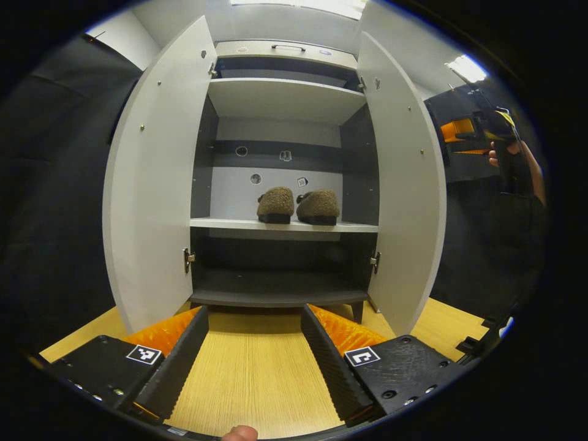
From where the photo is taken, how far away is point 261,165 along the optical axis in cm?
67.6

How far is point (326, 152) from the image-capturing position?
714 mm

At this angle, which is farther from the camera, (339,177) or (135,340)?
(339,177)

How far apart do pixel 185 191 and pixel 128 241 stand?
0.224 m

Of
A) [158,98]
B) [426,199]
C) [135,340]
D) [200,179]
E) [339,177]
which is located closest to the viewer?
[135,340]

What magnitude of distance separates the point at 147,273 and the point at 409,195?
51.6 centimetres

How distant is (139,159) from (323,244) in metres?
0.643

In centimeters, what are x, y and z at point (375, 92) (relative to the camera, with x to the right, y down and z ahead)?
(26.3, -42.5, 42.3)

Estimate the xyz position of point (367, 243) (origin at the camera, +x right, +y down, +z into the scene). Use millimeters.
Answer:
(214, 73, 537)

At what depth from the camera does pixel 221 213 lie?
26.64 inches

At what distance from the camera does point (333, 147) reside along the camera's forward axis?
2.352 ft

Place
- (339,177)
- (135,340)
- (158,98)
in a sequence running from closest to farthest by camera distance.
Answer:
(135,340)
(158,98)
(339,177)

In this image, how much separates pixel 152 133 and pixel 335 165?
2.123 ft

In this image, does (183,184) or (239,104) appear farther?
(239,104)

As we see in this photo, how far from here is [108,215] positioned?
14.0 cm

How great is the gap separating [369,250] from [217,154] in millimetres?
625

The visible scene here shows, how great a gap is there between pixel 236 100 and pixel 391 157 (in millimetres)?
513

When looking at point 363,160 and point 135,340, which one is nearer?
point 135,340

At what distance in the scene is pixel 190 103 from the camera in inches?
12.42

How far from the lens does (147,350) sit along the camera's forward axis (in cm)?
5.2

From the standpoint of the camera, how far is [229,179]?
2.169 feet

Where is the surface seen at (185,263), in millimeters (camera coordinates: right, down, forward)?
(-239, 111, 380)

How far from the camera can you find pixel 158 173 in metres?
0.248
